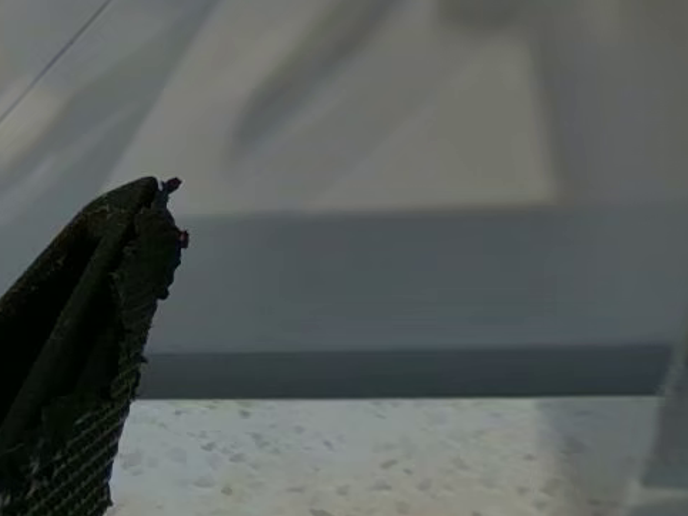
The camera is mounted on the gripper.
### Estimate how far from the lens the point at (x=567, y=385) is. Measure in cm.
I'd estimate 22.3 cm.

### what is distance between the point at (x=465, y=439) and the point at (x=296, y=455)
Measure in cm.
Approximately 3.5 cm.

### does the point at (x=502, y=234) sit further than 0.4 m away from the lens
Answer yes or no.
no

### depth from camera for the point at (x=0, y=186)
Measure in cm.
Roughly 34.8 cm from the viewpoint.

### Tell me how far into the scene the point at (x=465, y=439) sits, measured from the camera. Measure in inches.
It's roughly 7.3 in from the lens.

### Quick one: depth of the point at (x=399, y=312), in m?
0.251 m, roughly.

